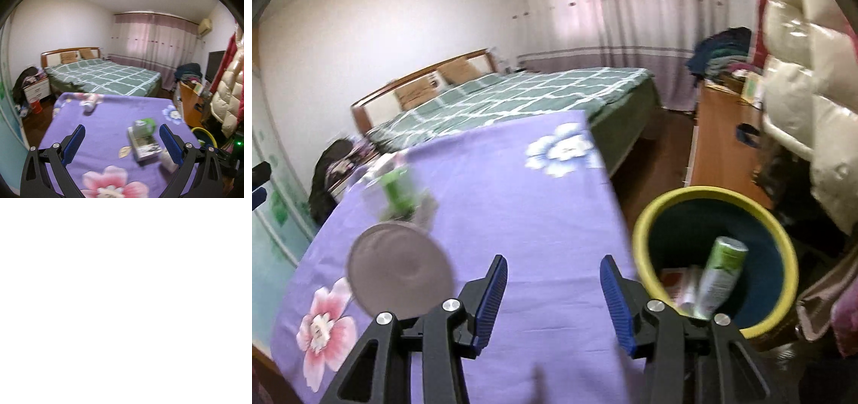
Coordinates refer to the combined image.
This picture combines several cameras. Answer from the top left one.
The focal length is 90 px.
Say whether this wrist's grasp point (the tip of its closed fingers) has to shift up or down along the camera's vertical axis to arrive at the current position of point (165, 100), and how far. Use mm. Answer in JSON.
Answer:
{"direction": "up", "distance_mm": 32}

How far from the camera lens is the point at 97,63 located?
230.8 centimetres

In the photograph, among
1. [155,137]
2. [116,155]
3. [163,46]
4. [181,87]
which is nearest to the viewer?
[116,155]

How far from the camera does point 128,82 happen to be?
4.124ft

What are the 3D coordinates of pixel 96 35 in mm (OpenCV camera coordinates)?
(-796, -2139, 2451)

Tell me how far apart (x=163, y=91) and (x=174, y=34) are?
191.9 centimetres

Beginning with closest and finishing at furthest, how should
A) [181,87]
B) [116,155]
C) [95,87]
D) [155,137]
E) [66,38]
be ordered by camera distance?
[116,155] < [155,137] < [95,87] < [181,87] < [66,38]

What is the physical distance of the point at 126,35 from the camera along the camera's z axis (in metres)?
2.731

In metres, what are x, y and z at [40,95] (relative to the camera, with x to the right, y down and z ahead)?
(-1.595, -0.099, 1.343)

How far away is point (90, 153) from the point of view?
0.235 metres

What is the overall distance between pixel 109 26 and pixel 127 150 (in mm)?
3799

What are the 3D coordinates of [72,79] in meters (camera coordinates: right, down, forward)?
(-0.701, -0.305, 1.188)

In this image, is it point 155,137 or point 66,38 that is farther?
point 66,38

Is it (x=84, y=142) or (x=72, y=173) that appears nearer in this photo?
(x=72, y=173)

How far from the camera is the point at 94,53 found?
2.655m

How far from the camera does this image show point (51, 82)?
141.4 centimetres

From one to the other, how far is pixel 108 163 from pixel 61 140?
173 mm

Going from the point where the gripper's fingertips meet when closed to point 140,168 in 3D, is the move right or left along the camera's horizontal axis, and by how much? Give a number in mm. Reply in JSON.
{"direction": "right", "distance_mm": 53}

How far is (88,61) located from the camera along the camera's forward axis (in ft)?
7.109

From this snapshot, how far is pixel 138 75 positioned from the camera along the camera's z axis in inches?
64.92

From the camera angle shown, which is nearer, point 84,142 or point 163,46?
point 84,142

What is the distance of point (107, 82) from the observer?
1204 mm

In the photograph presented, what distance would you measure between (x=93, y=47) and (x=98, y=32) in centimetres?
61.4

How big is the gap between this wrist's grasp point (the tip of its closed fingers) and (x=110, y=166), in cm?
16.6

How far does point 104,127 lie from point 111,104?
15.4 centimetres

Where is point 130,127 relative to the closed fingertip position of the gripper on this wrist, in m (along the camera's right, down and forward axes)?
(0.034, 0.061, 0.188)

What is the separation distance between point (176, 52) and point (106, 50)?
2.473 meters
